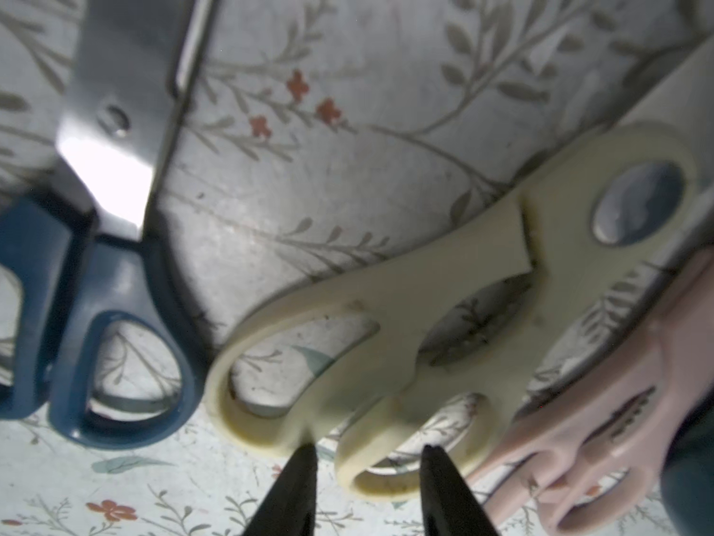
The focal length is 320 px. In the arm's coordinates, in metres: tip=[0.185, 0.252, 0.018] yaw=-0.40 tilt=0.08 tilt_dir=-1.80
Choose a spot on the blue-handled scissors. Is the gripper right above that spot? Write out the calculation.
Blue-handled scissors: pixel (80, 254)
Spot straight below the gripper: (375, 450)
Error right in the image ≈ -0.063 m
Error up in the image ≈ 0.061 m
Image right, in the arm's axes = (cos(yaw), sin(yaw)) = (cos(-0.40), sin(-0.40)) = (0.921, -0.389)
Image up, in the arm's axes = (-sin(yaw), cos(yaw)) = (0.389, 0.921)
Move = error right × image right + error up × image up = -0.063 × (0.921, -0.389) + 0.061 × (0.389, 0.921) = (-0.034, 0.081) m
Goal = tip + move = (0.185, 0.252) + (-0.034, 0.081) = (0.151, 0.333) m
Length of the move = √((-0.034)² + 0.081²) = 0.088 m
Lined up (within 0.02 m)? 0.088 ≥ 0.02, so no
